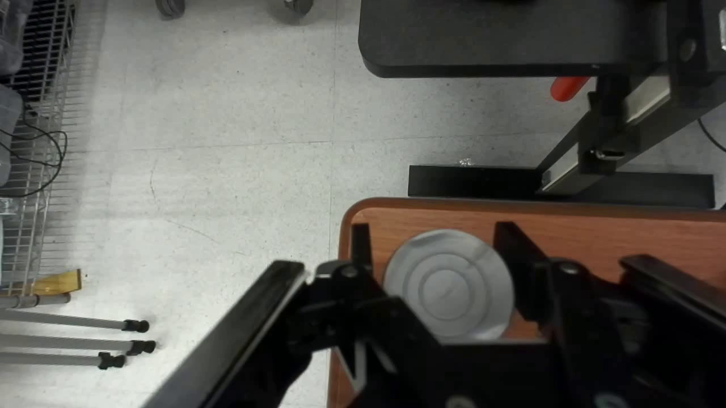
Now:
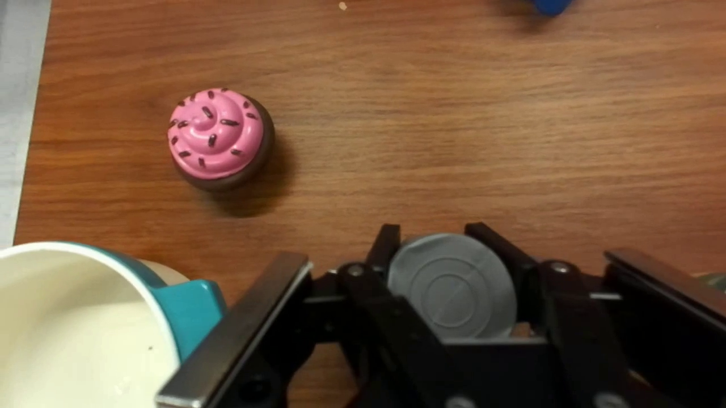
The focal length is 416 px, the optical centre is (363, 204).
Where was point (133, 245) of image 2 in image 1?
out of view
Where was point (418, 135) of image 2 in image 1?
out of view
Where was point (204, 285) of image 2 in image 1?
out of view
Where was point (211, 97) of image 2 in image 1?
out of view
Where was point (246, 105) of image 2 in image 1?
out of view
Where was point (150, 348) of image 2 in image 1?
out of view
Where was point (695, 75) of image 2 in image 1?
out of view
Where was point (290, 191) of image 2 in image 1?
out of view
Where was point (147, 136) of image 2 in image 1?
out of view
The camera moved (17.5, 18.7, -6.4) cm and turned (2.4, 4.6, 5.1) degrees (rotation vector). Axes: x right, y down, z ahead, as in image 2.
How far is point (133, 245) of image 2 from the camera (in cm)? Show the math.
Match in image 1: out of view, so can't triangulate
Depth ≈ 23.4 cm
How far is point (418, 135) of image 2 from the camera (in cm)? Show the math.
Match in image 1: out of view, so can't triangulate
Depth ≈ 23.3 cm
